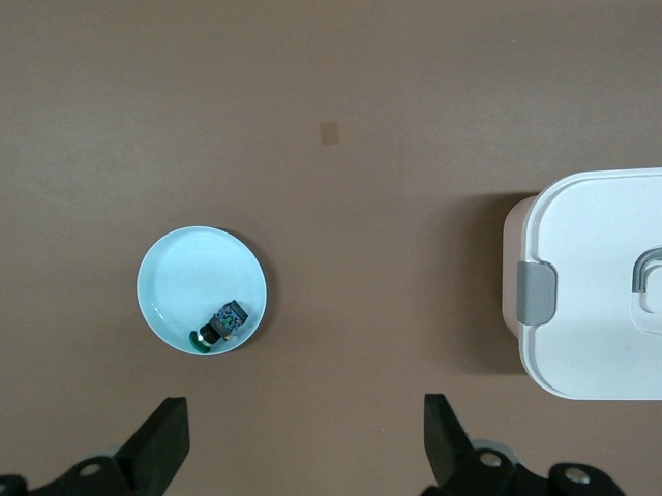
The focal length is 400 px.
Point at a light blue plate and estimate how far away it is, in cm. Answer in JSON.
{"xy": [180, 274], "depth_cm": 57.5}
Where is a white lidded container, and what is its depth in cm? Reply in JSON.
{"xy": [589, 341], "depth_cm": 40.5}
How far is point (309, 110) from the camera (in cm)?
53.7
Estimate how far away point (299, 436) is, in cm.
60.3
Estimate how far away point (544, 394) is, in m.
0.574
